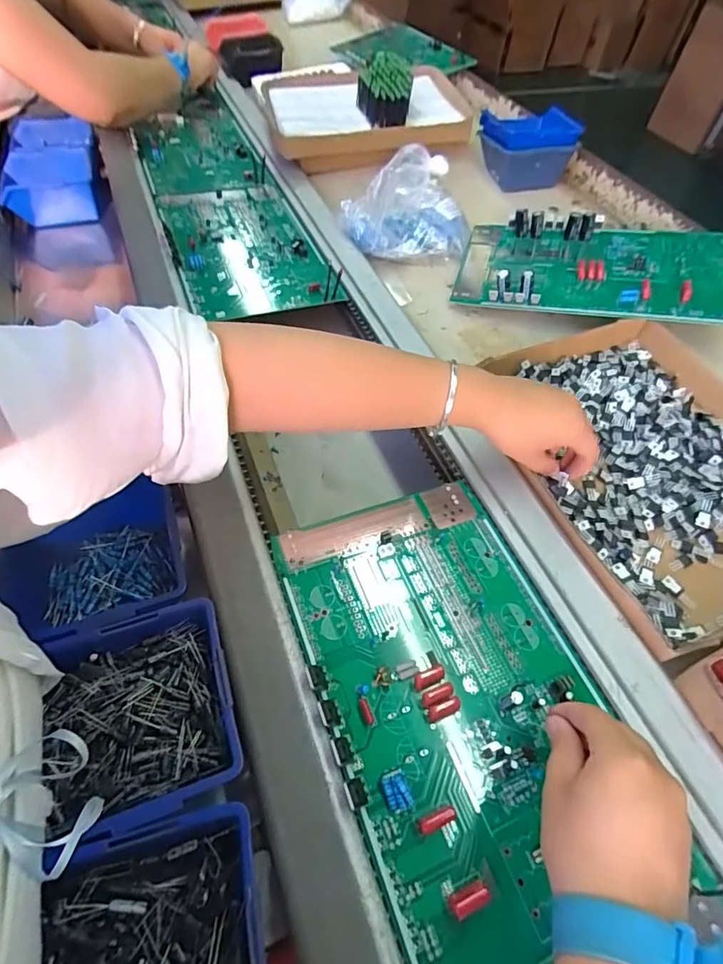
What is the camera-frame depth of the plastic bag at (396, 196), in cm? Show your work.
Edges: (339, 219), (466, 220)
Physical size parallel to the image plane ~ 16.9 cm
Size in the image = sqrt((466 - 339)**2 + (220 - 219)**2) = 127 px
Focal length ~ 480 px
Depth = focal length * physical size / size in the image = 480 * 16.9 / 127 = 63.9 cm
